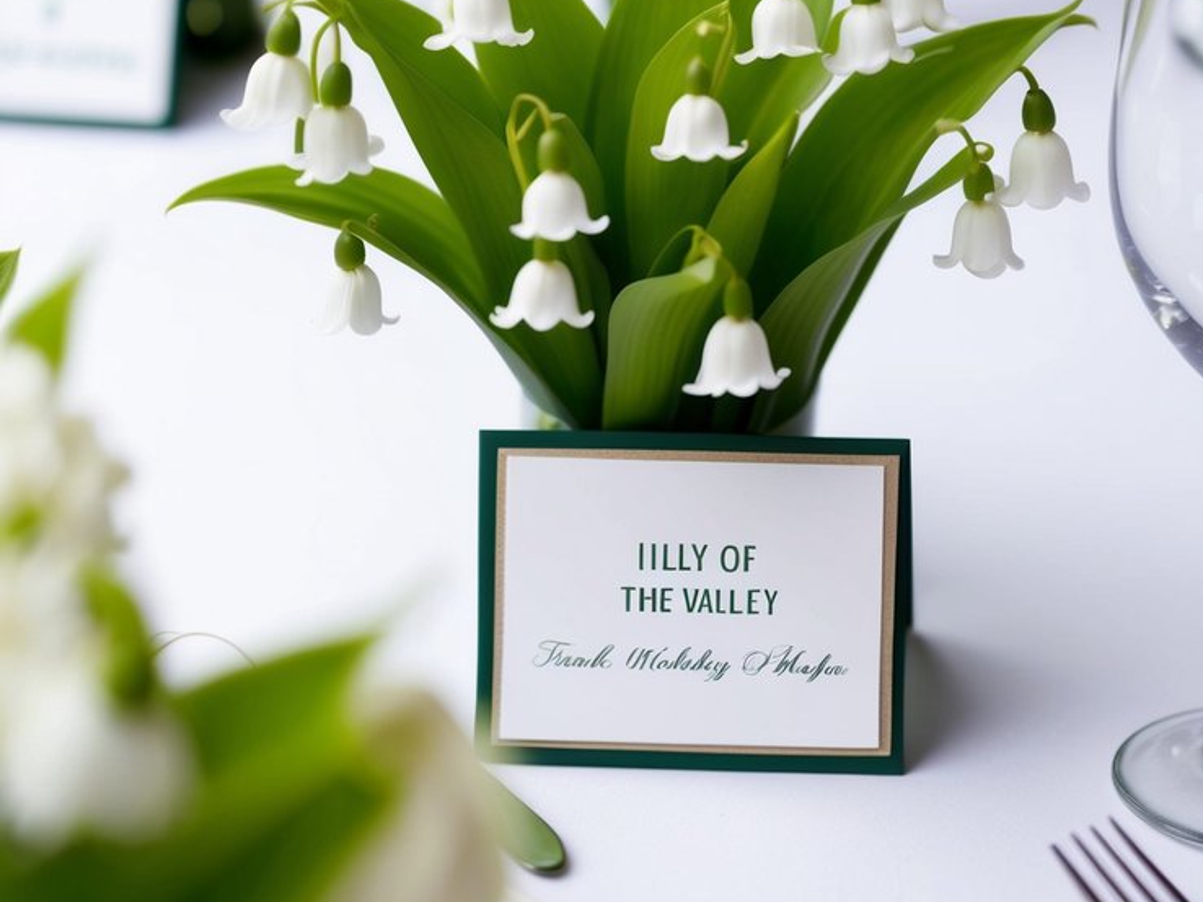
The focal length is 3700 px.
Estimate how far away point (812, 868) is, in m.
0.758
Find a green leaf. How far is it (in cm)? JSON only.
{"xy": [651, 13], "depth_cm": 80.8}
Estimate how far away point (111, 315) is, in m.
0.988
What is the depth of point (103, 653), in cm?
55.6
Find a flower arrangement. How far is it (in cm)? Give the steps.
Pixel: (656, 147)
Endpoints: (189, 194), (1053, 131)
Size in the image = √((1053 - 189)² + (194 - 131)²) = 866 px
Real size ≈ 18.6 cm
Depth = focal length · real size / size in the image = 3700 · 18.6 / 866 = 79.5 cm
